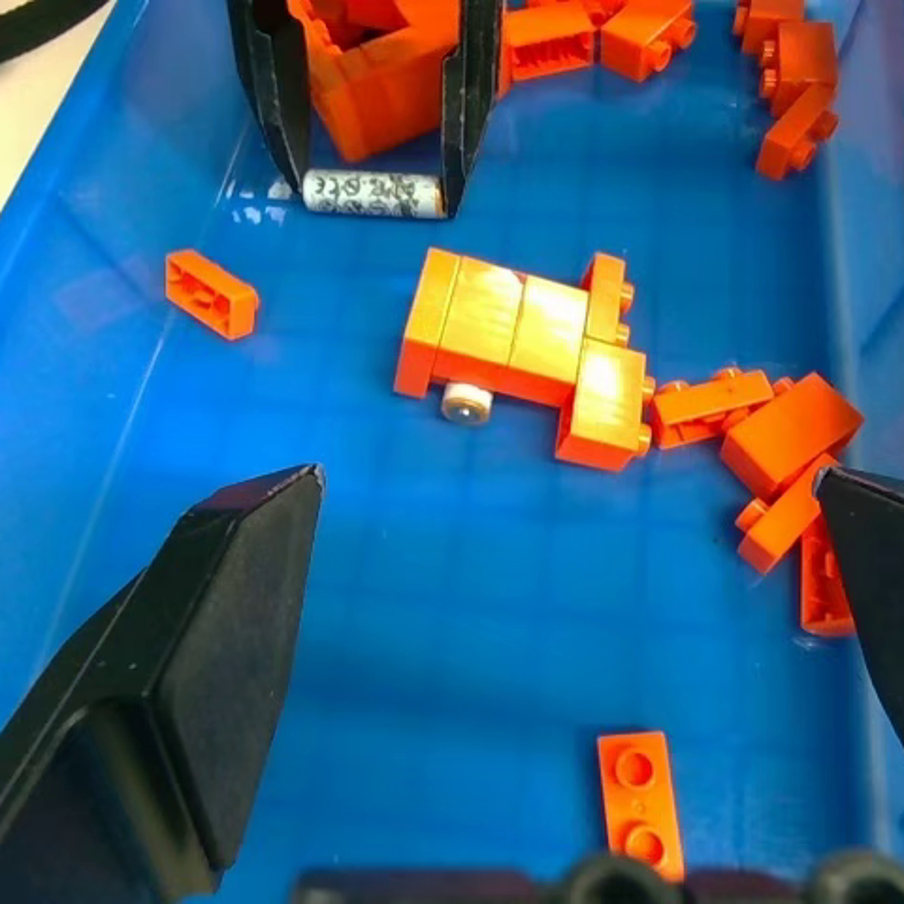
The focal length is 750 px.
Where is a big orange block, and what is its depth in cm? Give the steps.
Position in the image: (633, 761)
Endpoints: (604, 813), (675, 803)
Size in the image = √((675 − 604)² + (813 − 803)²) = 72 px
Physical size ≈ 1.5 cm
Distance from the camera = focal length × physical size ÷ size in the image = 750 × 1.5 ÷ 72 = 15.6 cm
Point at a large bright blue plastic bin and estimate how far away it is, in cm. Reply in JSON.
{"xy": [513, 603], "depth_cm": 18.4}
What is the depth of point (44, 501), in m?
0.18
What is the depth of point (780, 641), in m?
0.17
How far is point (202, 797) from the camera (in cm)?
6.5
